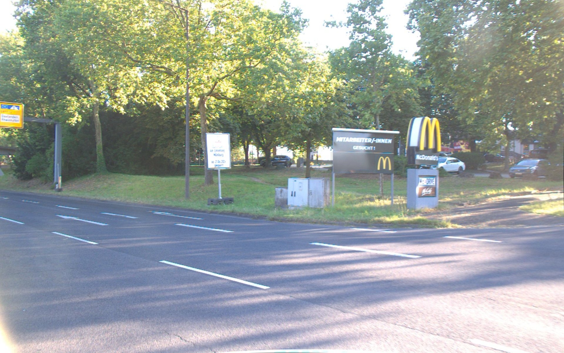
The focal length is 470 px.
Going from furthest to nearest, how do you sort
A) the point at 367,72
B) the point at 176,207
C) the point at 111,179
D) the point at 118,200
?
the point at 111,179 → the point at 118,200 → the point at 176,207 → the point at 367,72

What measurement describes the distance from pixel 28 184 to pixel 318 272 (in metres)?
49.3

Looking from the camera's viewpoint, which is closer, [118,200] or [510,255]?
[510,255]

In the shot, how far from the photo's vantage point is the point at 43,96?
163ft

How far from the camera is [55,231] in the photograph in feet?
44.5

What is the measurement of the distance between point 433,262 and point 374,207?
917 centimetres

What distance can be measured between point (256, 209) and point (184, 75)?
432 inches

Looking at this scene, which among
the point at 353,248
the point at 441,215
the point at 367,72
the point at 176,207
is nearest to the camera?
the point at 353,248

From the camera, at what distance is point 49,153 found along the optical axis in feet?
143

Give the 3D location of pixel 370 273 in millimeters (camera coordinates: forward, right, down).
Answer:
(7543, 1337, 1516)

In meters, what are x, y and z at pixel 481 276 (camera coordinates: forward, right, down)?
(7.25, 2.98, 1.50)

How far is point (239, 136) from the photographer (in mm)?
52811

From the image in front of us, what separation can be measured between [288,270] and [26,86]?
170 feet

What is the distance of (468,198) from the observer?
2040cm

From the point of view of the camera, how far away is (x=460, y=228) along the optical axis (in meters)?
14.0

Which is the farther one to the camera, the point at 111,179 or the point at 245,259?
the point at 111,179

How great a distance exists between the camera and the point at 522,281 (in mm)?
6944

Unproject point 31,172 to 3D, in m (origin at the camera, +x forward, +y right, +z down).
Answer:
(49.45, -26.61, -0.09)

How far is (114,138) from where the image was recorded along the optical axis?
44845 millimetres

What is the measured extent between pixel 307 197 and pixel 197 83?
1377 cm

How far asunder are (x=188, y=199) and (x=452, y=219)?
1461 cm

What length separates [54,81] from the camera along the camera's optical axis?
43.1 metres

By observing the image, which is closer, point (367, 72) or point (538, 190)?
point (367, 72)
